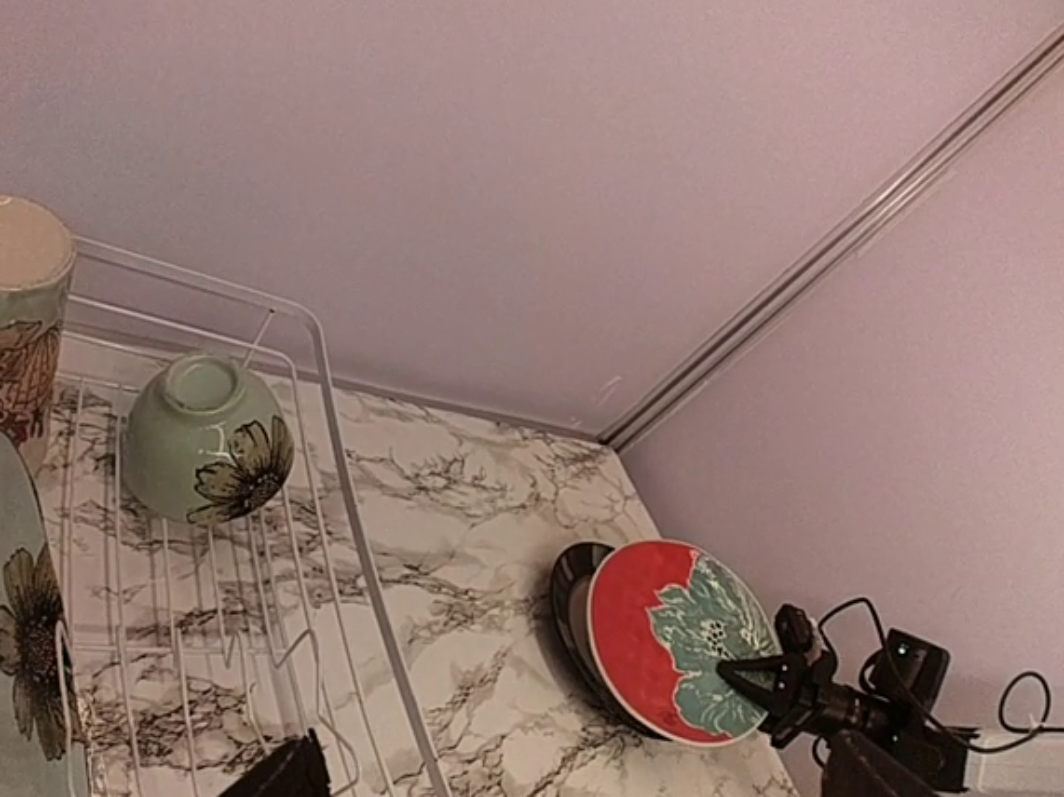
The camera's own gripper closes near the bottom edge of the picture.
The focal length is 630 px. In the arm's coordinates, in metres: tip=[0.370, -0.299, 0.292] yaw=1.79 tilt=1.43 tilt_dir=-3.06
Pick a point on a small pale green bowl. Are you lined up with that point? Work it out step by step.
Small pale green bowl: at (205, 444)
Going straight down, the gripper lands: below the image
Offset right in the image ≈ -0.097 m
Offset up in the image ≈ 0.217 m
Image right, in the arm's axes = (cos(yaw), sin(yaw)) = (cos(1.79), sin(1.79)) = (-0.217, 0.976)
Image up, in the arm's axes = (-sin(yaw), cos(yaw)) = (-0.976, -0.217)
Move = offset right * image right + offset up * image up = -0.097 * (-0.217, 0.976) + 0.217 * (-0.976, -0.217) = (-0.191, -0.142) m
Target = tip + move = (0.370, -0.299) + (-0.191, -0.142) = (0.179, -0.441) m
Length of the move = sqrt((-0.191)^2 + (-0.142)^2) = 0.238 m
Lined up (within 0.02 m)? 0.238 >= 0.02, so no
